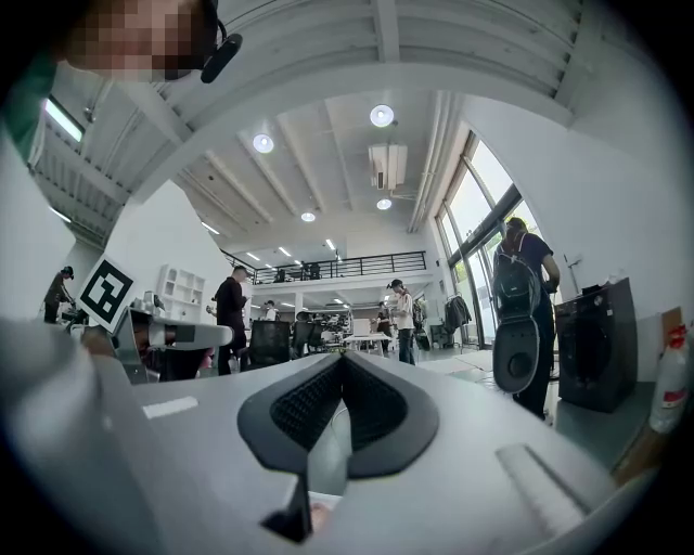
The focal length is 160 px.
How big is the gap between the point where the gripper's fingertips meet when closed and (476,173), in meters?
4.30

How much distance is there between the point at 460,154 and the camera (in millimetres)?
2798

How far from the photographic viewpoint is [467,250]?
3.39m

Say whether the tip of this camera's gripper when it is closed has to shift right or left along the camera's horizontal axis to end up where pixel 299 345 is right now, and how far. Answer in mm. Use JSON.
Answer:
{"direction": "left", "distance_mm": 657}

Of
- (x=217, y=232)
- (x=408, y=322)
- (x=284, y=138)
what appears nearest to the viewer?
(x=408, y=322)

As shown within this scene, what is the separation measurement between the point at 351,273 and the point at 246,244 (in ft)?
17.25

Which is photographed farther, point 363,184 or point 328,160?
point 363,184

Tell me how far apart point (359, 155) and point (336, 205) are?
2.43 m

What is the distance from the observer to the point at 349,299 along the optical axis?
23.951 feet

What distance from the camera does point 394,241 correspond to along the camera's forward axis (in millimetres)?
6183

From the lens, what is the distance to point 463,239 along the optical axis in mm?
3637

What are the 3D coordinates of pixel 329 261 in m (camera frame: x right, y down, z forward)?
(-0.555, -0.382, 6.591)

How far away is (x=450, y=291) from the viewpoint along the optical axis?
4.19 m

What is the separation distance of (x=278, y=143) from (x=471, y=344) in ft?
24.91

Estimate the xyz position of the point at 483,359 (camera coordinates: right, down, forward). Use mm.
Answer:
(2528, 1592, 2196)

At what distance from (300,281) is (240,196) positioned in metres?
4.11

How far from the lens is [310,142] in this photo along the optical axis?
3.99 m

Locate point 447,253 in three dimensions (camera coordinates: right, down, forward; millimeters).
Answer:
(3203, -554, 4501)

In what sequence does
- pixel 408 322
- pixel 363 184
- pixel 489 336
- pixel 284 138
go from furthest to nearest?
pixel 363 184 → pixel 284 138 → pixel 489 336 → pixel 408 322

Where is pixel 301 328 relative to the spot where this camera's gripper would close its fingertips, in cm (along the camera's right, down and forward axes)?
(-62.8, 84.9, 232.3)

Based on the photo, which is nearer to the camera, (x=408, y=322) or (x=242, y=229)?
(x=408, y=322)

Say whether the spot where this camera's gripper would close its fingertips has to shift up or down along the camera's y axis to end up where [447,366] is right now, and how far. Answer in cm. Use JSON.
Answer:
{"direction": "down", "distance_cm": 162.4}

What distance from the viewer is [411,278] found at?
5420 mm

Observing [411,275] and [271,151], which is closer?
[271,151]

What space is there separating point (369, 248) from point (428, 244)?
7.281 ft

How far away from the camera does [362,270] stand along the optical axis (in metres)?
6.09

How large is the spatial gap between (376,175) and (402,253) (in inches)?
120.65
